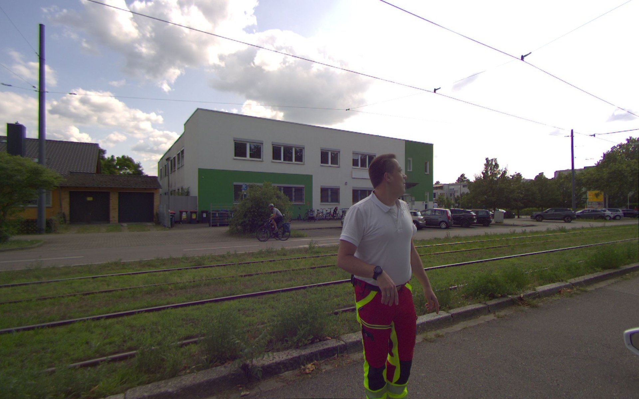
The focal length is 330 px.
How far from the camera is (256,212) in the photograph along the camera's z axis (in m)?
18.2

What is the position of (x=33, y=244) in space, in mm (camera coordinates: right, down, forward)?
(-11493, 1628, 13043)

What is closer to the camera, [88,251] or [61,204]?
[88,251]

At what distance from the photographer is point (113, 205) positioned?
24.2m

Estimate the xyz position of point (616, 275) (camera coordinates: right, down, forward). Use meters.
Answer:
(6.18, 1.48, 6.89)

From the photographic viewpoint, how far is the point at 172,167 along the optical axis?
39.5 metres

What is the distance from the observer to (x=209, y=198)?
90.9ft

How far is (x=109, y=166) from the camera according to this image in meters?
40.1

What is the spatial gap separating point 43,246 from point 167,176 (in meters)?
31.2

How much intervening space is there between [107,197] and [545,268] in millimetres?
26673

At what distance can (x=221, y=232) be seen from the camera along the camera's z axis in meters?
19.0

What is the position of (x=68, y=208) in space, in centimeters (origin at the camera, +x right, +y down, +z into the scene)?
(-1773, 43, 2287)

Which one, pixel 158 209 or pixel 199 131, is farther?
pixel 199 131

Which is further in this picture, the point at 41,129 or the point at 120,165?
the point at 120,165

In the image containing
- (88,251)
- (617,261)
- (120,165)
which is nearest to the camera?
(617,261)

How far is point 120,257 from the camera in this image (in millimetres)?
9552

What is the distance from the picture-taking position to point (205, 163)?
27558mm

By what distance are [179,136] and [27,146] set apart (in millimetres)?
12125

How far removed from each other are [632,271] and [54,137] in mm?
40904

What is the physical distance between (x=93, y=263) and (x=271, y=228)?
27.7ft

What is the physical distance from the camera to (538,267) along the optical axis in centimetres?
710

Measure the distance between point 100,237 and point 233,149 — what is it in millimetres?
19586

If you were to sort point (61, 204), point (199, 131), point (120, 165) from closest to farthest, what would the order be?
point (61, 204), point (199, 131), point (120, 165)
